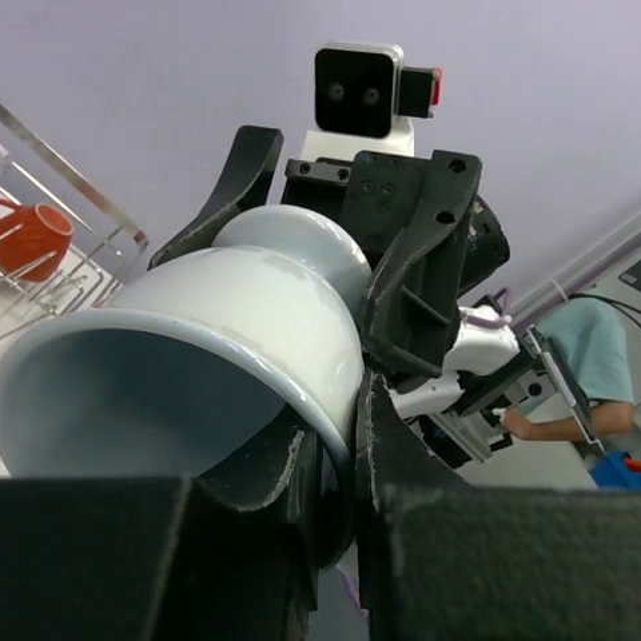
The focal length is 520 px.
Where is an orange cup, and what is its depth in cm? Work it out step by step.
Location: (32, 234)
Opposite edges: (22, 278), (29, 204)
Span in pixels = sqrt((29 - 22)^2 + (278 - 204)^2) = 74 px
Physical span ≈ 7.0 cm
Distance from the camera = focal length * physical span / span in pixels = 520 * 7.0 / 74 = 49.2 cm
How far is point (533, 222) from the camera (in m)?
0.75
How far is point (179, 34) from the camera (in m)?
0.58
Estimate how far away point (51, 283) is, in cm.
54.4
